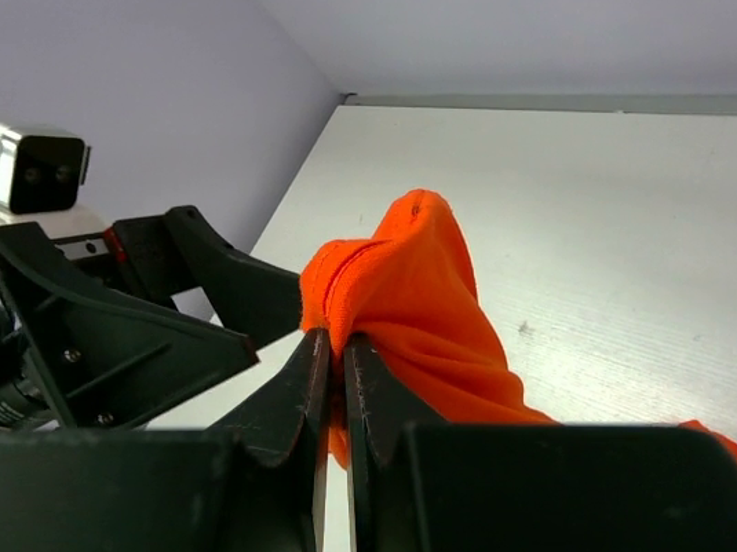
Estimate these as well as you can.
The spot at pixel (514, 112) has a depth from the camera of six hundred seventy-four millimetres.
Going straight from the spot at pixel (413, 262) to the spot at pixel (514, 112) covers five hundred eighty-five millimetres.
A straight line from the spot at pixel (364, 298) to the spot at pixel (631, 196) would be four hundred seventy-seven millimetres long.
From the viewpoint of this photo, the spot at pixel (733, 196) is four hundred seventy-nine millimetres away.
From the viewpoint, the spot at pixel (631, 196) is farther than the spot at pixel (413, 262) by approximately three hundred eighty-three millimetres.
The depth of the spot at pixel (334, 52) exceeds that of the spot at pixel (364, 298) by six hundred ninety-one millimetres.
